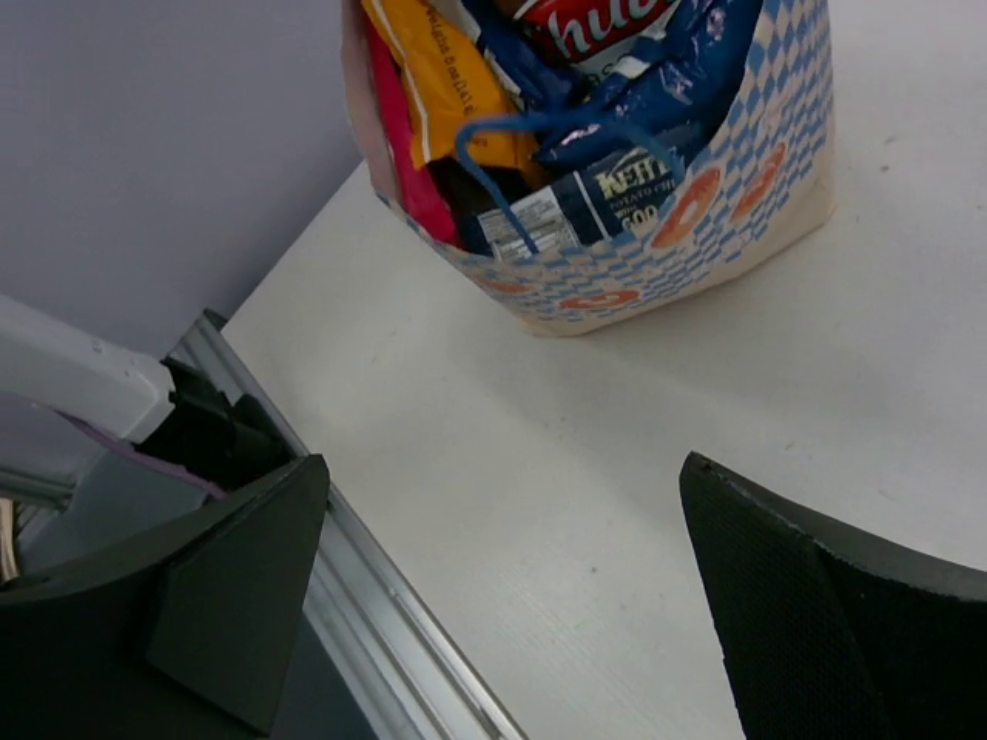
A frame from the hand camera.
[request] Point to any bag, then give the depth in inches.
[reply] column 725, row 215, 14 inches
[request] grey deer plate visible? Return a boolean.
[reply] False
